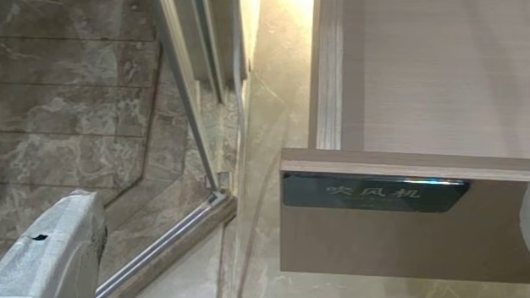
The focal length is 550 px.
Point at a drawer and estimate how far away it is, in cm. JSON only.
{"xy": [466, 106], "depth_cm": 46.4}
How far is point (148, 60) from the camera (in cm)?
72.8
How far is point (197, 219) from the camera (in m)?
0.643
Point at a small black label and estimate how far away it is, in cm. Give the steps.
Position in the image: (334, 190)
Edge pixels: (283, 188), (461, 197)
Size in pixels = √((461 - 283)² + (197 - 188)²) = 178 px
Physical size ≈ 9.3 cm
Distance from the camera = focal length × physical size / size in pixels = 550 × 9.3 / 178 = 28.7 cm
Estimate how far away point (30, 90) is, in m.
0.711
